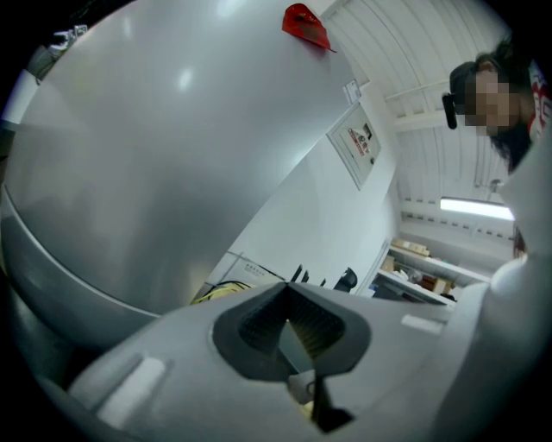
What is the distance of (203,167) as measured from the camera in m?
0.174

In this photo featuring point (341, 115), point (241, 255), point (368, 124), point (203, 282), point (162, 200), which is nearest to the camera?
point (162, 200)

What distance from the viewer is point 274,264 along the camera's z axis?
60.6cm

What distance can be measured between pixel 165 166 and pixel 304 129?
259 millimetres

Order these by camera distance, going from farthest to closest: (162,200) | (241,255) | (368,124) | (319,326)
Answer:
(368,124)
(241,255)
(162,200)
(319,326)

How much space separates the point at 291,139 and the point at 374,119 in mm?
1150

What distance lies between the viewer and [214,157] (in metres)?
0.177

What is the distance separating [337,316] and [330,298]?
0.065ft

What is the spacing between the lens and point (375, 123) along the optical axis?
77.4cm

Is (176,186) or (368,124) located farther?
(368,124)

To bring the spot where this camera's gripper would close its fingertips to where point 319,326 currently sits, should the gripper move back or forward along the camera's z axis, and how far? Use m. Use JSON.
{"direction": "back", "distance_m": 0.045}

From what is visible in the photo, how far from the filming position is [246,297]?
78 millimetres

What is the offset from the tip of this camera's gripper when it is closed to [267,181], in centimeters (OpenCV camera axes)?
(-2.7, -11.8, 10.9)

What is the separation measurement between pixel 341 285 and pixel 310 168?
1050mm

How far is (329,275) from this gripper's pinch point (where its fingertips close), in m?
0.842

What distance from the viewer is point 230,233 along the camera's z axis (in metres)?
0.205

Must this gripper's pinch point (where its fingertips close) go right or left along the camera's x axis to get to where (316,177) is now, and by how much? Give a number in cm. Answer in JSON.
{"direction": "right", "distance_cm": 18.0}

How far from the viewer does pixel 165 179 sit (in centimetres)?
15.3

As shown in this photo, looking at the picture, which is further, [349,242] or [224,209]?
[349,242]

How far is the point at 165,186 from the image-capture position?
0.507ft

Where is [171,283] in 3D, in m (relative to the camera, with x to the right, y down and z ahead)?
(-0.179, 0.108, 0.166)

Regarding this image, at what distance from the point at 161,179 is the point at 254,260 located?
0.476 meters

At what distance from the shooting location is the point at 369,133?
746 mm

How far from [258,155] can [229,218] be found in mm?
115

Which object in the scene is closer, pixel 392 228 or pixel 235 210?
pixel 235 210

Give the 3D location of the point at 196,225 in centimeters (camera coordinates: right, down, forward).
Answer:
(-12.8, 1.1, 18.1)

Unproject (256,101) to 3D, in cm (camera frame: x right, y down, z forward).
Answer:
(-4.0, -21.2, 18.5)
